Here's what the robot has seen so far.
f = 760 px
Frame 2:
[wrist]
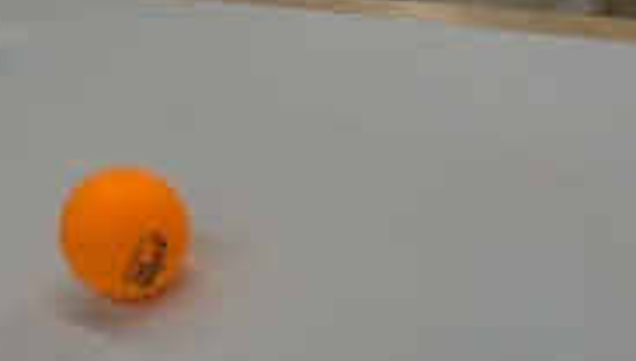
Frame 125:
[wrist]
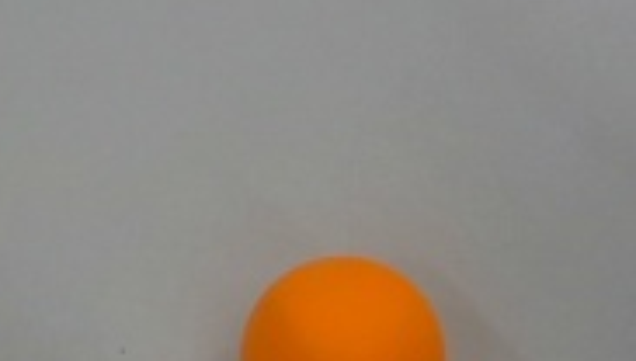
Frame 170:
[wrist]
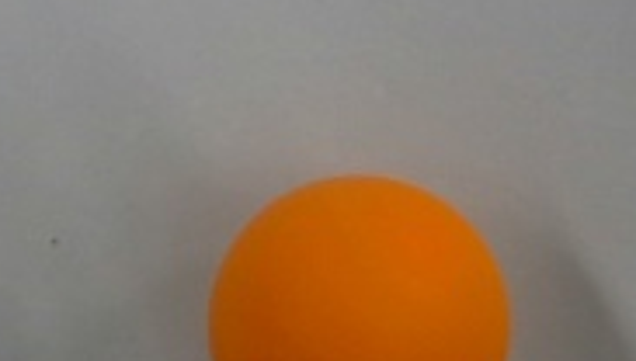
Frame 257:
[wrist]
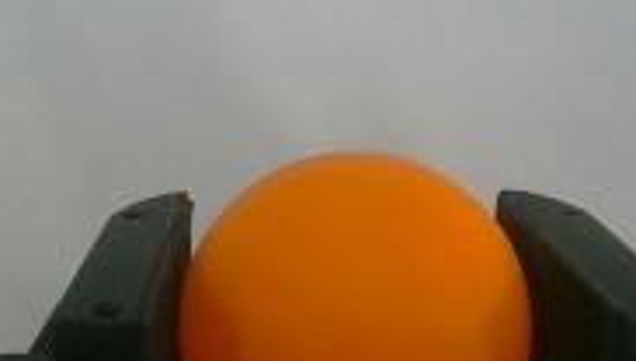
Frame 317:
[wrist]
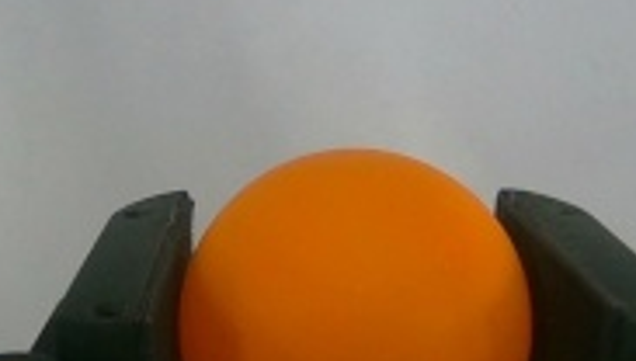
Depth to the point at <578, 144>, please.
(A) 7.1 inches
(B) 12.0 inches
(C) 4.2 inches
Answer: A
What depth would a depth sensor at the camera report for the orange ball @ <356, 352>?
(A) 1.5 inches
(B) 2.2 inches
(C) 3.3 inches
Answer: C
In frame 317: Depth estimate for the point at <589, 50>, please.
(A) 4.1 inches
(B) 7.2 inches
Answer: B
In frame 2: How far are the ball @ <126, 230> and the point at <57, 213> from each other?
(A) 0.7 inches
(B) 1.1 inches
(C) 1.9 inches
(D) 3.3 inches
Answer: D
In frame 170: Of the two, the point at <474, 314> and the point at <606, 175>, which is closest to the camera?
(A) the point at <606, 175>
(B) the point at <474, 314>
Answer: B
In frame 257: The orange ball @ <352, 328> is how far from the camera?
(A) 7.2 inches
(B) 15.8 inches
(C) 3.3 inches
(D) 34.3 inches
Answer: C
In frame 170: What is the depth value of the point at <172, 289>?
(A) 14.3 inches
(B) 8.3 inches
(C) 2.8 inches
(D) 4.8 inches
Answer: D
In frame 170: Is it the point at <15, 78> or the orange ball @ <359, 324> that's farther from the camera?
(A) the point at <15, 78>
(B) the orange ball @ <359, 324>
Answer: A
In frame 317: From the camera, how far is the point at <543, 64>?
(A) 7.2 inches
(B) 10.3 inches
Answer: A
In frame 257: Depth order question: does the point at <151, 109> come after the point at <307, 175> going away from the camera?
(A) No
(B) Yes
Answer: B
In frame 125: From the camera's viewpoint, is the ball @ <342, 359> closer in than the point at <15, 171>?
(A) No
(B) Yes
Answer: B
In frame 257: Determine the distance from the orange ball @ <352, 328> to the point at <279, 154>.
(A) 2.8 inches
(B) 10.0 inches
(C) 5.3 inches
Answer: A
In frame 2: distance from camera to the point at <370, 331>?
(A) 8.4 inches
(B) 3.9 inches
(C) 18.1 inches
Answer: A
